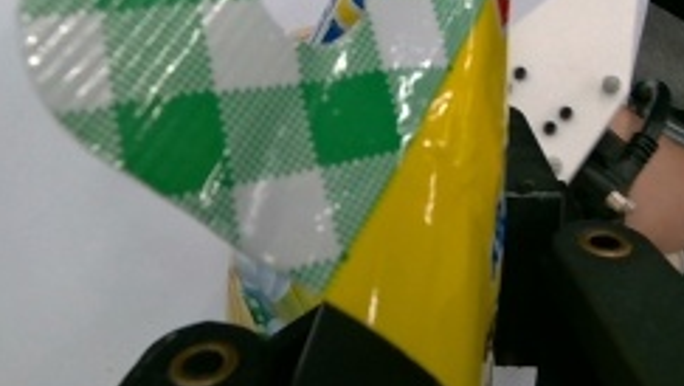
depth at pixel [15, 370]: 29.2 centimeters.
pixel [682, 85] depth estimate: 144.5 centimeters.
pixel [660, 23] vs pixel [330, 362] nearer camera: Pixel [330, 362].
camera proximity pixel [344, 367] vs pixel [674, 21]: Pixel [344, 367].
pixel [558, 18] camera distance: 19.7 centimeters.
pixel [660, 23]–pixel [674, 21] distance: 3.4 centimeters.
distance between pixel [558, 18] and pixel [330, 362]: 17.2 centimeters.
